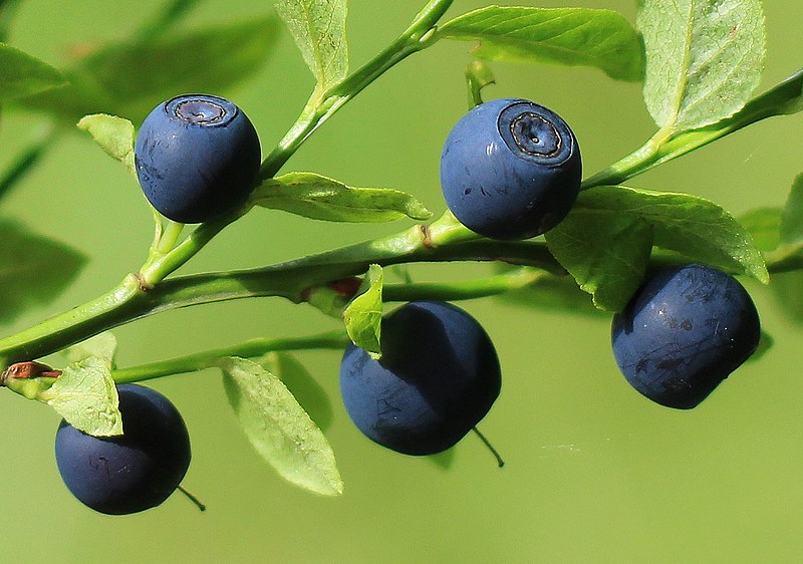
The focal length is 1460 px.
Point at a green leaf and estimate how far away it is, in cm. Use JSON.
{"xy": [160, 70], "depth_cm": 10.0}
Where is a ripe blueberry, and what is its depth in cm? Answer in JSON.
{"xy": [423, 378], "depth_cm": 7.3}
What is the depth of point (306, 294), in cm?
7.3
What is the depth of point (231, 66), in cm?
10.2
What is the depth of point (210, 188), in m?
0.066
